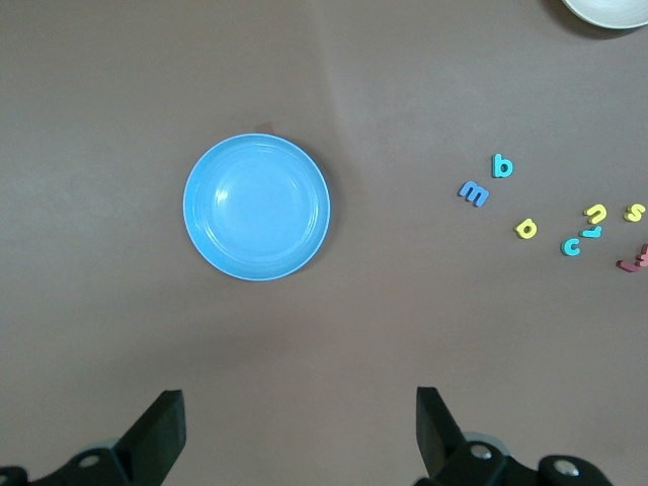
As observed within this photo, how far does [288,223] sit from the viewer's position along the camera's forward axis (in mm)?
547

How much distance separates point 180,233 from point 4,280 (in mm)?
271

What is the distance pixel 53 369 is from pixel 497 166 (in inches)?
28.11

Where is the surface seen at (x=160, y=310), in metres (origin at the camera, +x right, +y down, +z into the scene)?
(-0.245, 0.092, 0.574)

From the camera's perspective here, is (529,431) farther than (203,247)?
Yes

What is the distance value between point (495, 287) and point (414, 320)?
0.415 feet

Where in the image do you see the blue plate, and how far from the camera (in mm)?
(257, 207), 544 mm

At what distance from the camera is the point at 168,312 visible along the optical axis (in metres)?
0.574

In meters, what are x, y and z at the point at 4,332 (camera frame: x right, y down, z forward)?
(-0.480, 0.127, 0.579)

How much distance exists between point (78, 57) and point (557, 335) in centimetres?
78.0

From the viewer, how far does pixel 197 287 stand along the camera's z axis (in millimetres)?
568

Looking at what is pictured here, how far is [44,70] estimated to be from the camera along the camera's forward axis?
20.64 inches

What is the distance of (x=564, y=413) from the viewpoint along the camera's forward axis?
596 millimetres

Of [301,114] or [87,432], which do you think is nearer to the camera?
[301,114]

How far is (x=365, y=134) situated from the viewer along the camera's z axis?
0.535 metres

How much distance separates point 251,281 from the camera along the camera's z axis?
567mm

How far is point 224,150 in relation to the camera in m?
0.521
